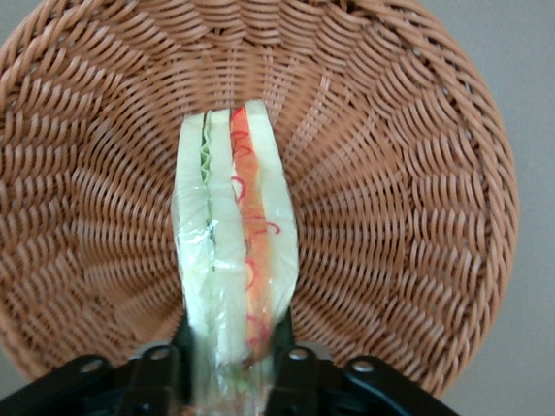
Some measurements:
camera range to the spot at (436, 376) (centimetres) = 21
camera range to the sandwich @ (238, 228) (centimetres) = 14
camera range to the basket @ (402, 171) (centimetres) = 23
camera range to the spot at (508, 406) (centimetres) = 28
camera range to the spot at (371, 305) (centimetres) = 25
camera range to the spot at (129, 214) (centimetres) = 23
